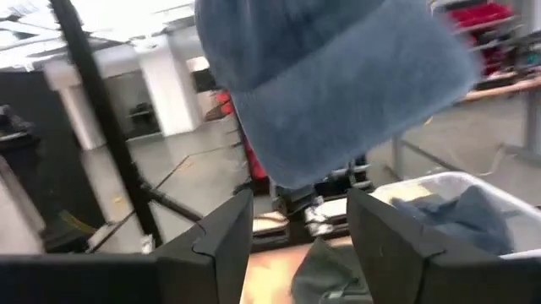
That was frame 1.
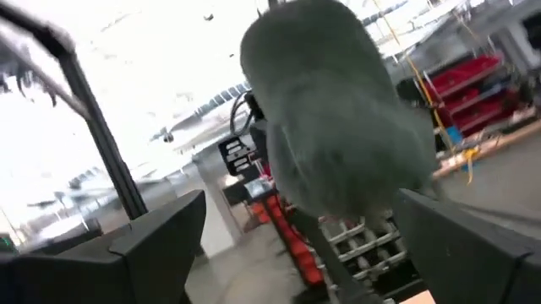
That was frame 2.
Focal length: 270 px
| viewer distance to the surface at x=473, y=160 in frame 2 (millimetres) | 2147 |
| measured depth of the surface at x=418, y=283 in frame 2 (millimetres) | 2119 |
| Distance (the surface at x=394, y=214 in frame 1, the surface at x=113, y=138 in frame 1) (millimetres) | 663 |
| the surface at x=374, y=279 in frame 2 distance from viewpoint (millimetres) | 2252 |
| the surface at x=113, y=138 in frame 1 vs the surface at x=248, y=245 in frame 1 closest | surface at x=248, y=245 in frame 1 |
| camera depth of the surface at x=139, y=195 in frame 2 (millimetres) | 675 |
